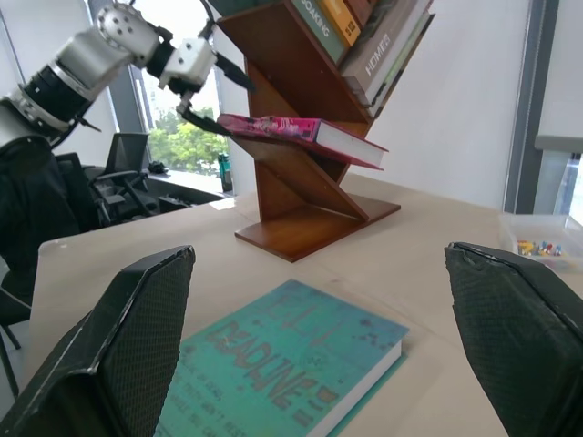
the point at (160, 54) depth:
440mm
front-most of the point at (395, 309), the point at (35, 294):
the point at (395, 309)
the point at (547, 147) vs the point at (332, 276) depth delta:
251mm
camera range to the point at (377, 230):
594mm
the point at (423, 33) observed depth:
581mm
